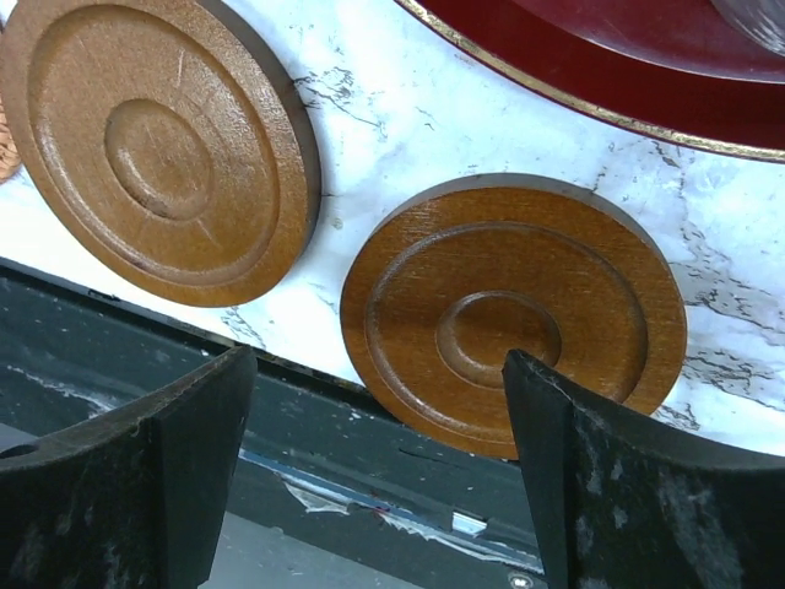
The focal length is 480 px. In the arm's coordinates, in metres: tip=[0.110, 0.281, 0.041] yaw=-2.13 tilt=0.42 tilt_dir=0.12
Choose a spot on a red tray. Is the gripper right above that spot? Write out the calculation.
Red tray: pixel (664, 70)
Spot straight below the gripper: (395, 324)
Offset right in the picture ≈ 0.065 m
Offset up in the picture ≈ 0.081 m
Picture right, in the arm's axes = (cos(yaw), sin(yaw)) = (cos(-2.13), sin(-2.13)) = (-0.531, -0.848)
Picture up, in the arm's axes = (-sin(yaw), cos(yaw)) = (0.848, -0.531)
Move = offset right × picture right + offset up × picture up = 0.065 × (-0.531, -0.848) + 0.081 × (0.848, -0.531) = (0.034, -0.098) m
Target = tip + move = (0.110, 0.281) + (0.034, -0.098) = (0.144, 0.183) m
Length of the move = √(0.034² + (-0.098)²) = 0.104 m
Lined up (within 0.02 m)? 0.104 ≥ 0.02, so no
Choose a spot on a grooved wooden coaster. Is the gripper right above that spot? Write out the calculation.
Grooved wooden coaster: pixel (486, 266)
Spot straight below the gripper: (395, 324)
Offset right in the picture ≈ 0.028 m
Offset up in the picture ≈ 0.026 m
Picture right, in the arm's axes = (cos(yaw), sin(yaw)) = (cos(-2.13), sin(-2.13)) = (-0.531, -0.848)
Picture up, in the arm's axes = (-sin(yaw), cos(yaw)) = (0.848, -0.531)
Move = offset right × picture right + offset up × picture up = 0.028 × (-0.531, -0.848) + 0.026 × (0.848, -0.531) = (0.007, -0.038) m
Target = tip + move = (0.110, 0.281) + (0.007, -0.038) = (0.117, 0.243) m
Length of the move = √(0.007² + (-0.038)²) = 0.039 m
Lined up (within 0.02 m)? 0.039 ≥ 0.02, so no
